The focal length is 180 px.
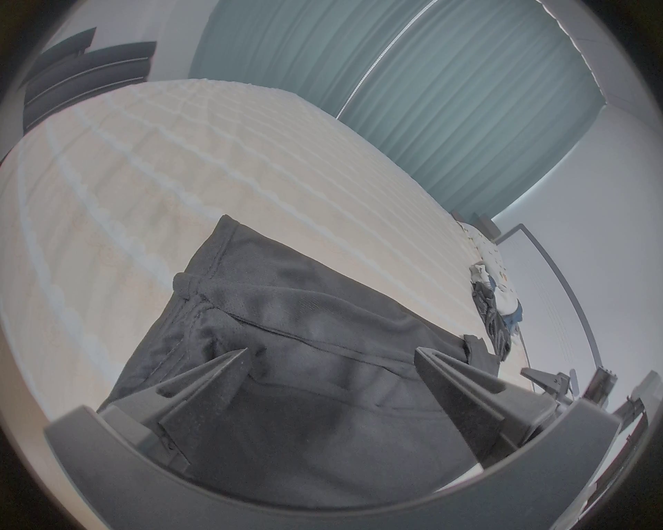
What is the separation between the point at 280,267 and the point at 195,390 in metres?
0.12

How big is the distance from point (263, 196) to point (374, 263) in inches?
7.06

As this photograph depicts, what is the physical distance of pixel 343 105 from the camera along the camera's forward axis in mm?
1090

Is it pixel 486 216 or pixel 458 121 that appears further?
pixel 486 216

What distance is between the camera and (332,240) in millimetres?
238

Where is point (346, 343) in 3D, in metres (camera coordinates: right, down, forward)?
(0.013, 0.070, 0.151)

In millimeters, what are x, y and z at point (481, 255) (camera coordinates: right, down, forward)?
(963, -59, 938)

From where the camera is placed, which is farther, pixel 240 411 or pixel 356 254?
pixel 356 254

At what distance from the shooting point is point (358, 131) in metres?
1.22

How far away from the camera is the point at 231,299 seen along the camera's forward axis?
12.2cm

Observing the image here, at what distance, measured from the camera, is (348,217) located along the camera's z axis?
0.968 ft

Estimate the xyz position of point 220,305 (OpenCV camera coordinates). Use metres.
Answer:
(-0.081, 0.030, 0.117)

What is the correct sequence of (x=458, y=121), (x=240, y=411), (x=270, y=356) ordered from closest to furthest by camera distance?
(x=240, y=411)
(x=270, y=356)
(x=458, y=121)

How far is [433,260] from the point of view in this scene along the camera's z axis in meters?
0.42

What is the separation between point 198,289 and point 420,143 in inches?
65.36

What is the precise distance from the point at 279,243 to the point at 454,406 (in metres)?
0.18

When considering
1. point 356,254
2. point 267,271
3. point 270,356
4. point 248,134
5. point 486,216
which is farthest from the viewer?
point 486,216

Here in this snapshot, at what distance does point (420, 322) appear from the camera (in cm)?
22.6

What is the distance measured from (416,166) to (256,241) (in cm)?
161.4

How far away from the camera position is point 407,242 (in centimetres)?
38.1

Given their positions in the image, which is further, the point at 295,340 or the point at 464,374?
the point at 295,340

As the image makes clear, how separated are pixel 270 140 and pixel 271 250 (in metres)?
0.28

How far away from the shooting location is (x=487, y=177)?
1.18m
